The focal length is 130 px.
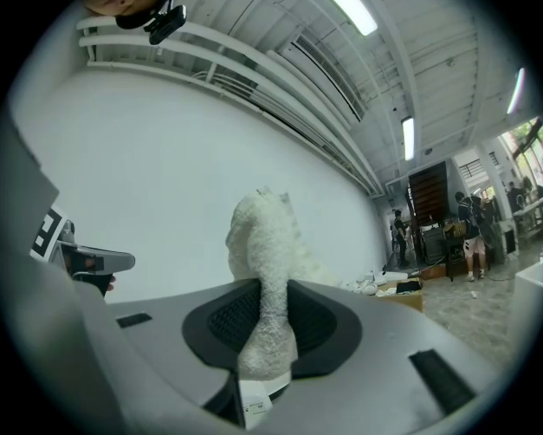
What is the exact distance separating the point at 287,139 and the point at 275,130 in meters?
0.181

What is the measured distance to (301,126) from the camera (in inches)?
58.06

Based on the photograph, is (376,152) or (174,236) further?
(376,152)

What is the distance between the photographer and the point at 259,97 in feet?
3.551

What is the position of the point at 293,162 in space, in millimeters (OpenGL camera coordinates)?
(246, 625, -1396)

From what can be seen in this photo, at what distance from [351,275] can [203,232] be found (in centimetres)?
185.8

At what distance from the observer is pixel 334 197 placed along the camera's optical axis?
5.997 feet

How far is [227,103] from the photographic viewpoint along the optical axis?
3.365 feet

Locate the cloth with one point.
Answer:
[262,254]

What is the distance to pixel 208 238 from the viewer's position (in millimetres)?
685

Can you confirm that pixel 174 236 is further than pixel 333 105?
No

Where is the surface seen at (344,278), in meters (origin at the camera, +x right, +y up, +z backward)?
(0.899, -0.765, -1.417)

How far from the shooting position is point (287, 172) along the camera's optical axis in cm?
127.5

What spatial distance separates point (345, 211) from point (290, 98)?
175.0cm

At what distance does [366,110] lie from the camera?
1379 millimetres

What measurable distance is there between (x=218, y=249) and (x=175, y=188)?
426mm

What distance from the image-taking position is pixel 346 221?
1877 mm

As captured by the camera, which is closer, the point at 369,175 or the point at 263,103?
the point at 263,103
